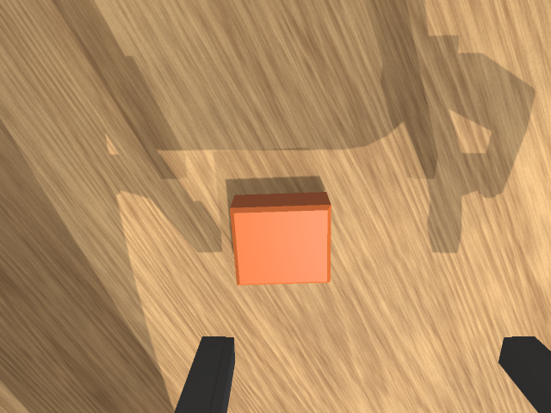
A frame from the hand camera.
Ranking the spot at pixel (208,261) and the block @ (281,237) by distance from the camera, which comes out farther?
The spot at pixel (208,261), I'd say.

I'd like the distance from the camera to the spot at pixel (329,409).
The camera is 172 mm from the spot at pixel (329,409).

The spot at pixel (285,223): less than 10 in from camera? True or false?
True.

